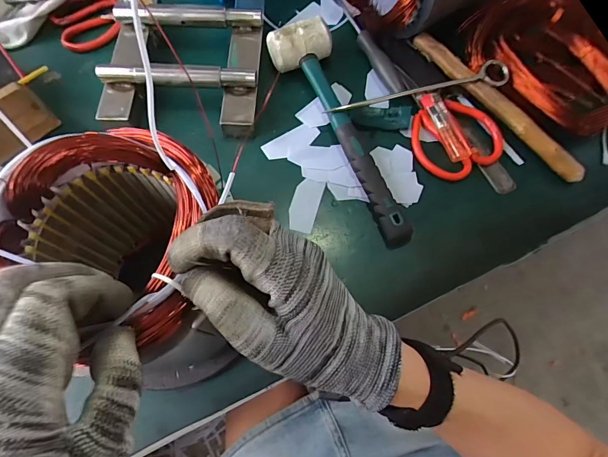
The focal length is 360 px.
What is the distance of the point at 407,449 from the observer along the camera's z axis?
0.439m

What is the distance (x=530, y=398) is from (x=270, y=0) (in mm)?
536

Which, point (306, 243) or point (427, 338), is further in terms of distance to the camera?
point (427, 338)

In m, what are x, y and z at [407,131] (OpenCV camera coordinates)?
(0.119, -0.112, 0.419)

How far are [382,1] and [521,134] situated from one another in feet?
0.752

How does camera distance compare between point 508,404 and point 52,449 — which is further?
point 508,404

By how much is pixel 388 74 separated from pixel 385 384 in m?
0.361

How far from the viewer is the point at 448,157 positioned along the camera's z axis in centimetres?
40.2

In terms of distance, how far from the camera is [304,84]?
1.461 ft

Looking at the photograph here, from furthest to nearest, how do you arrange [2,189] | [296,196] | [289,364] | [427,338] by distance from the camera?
[427,338]
[296,196]
[2,189]
[289,364]

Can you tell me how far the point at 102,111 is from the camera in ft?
1.345

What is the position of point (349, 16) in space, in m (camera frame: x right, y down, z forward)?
(0.060, -0.278, 0.476)

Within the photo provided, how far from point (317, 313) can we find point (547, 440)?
0.216m

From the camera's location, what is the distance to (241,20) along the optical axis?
1.431 ft

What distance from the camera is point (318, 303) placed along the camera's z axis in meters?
0.186

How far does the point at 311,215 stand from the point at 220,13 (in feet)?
0.890

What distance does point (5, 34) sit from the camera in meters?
0.462

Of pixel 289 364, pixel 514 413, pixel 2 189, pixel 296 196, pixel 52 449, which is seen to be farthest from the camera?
pixel 296 196

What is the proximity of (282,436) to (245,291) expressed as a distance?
366mm

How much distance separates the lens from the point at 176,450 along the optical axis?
937 millimetres

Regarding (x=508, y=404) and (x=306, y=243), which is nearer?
(x=306, y=243)

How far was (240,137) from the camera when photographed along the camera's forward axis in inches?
16.61

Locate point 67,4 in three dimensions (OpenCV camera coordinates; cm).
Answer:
(-31.0, -29.3, 47.5)
